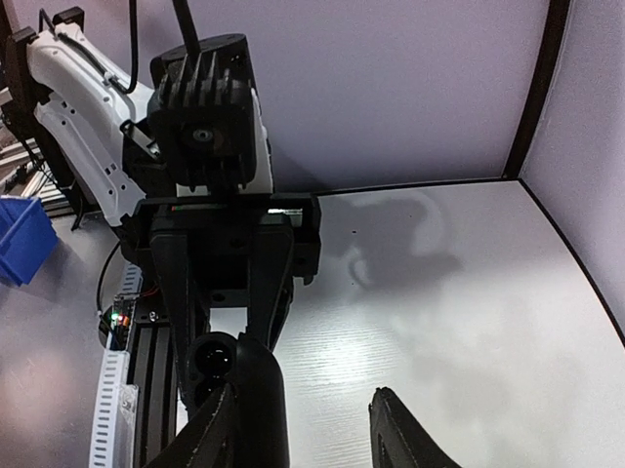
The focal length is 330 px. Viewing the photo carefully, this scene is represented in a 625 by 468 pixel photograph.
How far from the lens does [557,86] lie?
52.4 cm

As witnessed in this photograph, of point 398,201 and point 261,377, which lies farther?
point 398,201

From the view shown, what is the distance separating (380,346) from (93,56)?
48.7cm

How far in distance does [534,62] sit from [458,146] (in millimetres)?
268

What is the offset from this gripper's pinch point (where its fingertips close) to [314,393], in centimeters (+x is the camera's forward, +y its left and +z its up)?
(29.5, -1.3, -14.7)

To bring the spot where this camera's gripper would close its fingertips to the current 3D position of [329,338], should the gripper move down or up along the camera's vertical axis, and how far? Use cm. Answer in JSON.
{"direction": "down", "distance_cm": 9.0}

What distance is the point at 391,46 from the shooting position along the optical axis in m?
0.507

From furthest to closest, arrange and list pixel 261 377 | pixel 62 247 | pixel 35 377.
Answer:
pixel 62 247
pixel 35 377
pixel 261 377

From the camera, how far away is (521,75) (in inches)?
21.71

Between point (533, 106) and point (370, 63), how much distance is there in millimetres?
393

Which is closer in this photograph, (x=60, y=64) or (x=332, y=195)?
(x=60, y=64)

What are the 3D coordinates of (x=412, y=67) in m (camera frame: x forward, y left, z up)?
(0.538, -0.198, 0.306)

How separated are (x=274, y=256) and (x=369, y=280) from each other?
1.247 ft

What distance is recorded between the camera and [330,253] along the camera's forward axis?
548 millimetres

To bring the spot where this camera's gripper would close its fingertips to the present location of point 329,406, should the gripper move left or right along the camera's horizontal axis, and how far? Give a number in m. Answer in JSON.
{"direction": "right", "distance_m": 0.031}

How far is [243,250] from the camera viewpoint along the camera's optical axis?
166 millimetres

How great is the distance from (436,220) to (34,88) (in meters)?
0.655

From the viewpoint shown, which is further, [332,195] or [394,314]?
[332,195]

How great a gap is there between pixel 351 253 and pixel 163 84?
18.62 inches

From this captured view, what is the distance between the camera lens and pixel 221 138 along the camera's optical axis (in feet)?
0.369

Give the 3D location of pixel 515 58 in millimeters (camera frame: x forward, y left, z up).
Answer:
(526, -433, 361)

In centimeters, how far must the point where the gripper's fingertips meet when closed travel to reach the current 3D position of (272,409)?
2.2

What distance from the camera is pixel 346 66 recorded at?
1.738 feet

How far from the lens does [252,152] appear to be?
120 mm

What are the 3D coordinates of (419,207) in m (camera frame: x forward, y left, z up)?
(0.619, -0.222, 0.053)

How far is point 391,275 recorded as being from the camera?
51.1cm

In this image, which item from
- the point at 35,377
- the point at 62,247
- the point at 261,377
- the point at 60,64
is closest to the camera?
the point at 261,377
